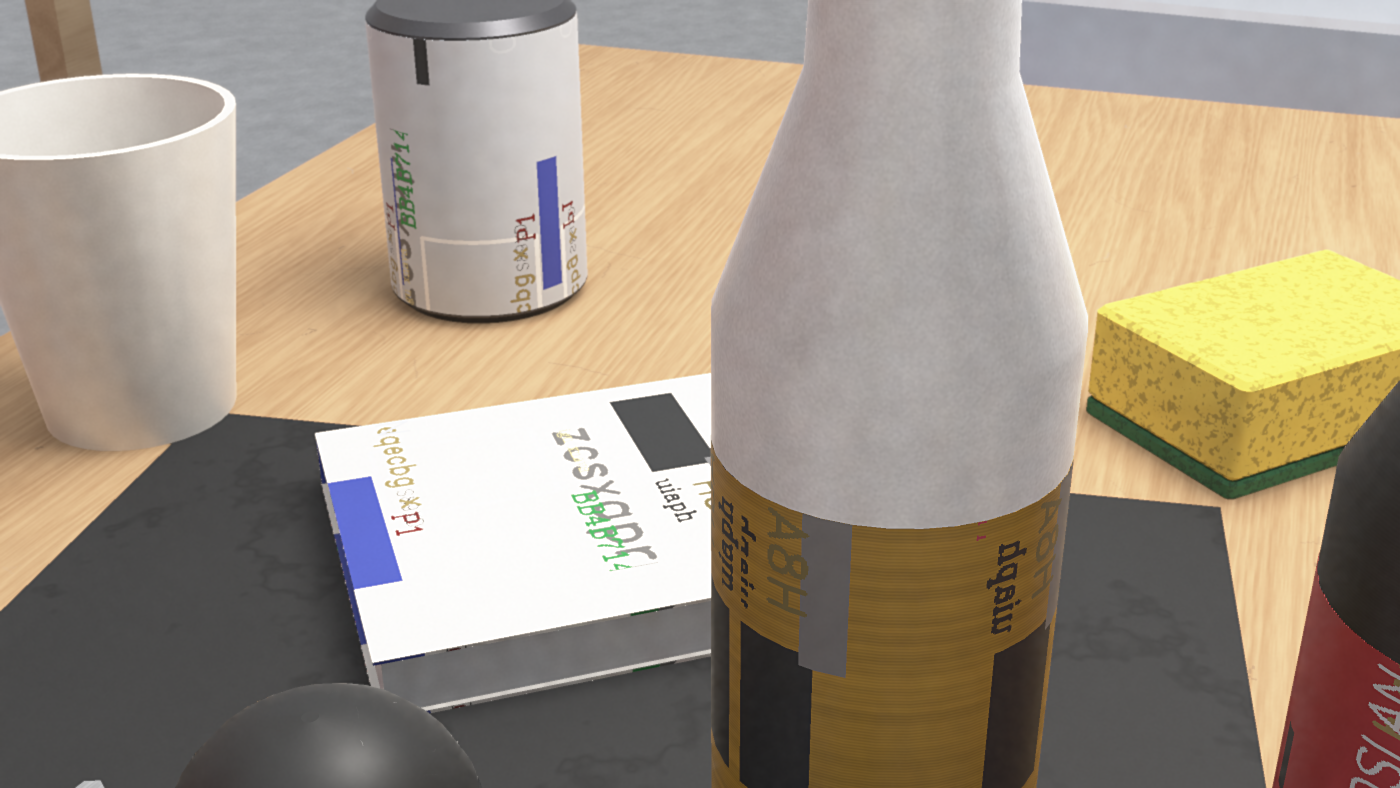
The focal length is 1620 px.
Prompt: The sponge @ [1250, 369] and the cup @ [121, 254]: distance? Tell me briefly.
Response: I'd say 32.8 cm.

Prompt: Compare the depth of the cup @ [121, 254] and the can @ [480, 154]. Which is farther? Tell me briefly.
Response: The can, it's more distant.

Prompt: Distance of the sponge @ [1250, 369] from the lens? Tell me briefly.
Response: Depth: 46.5 cm.

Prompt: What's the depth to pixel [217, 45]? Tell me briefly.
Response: Estimated at 352.1 cm.

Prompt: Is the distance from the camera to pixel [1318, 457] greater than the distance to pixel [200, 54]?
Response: no

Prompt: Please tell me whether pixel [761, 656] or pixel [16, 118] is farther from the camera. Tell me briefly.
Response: My answer is pixel [16, 118].

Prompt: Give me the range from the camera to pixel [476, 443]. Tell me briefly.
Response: 47.0 cm.

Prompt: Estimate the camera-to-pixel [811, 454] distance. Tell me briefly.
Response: About 24.2 cm.

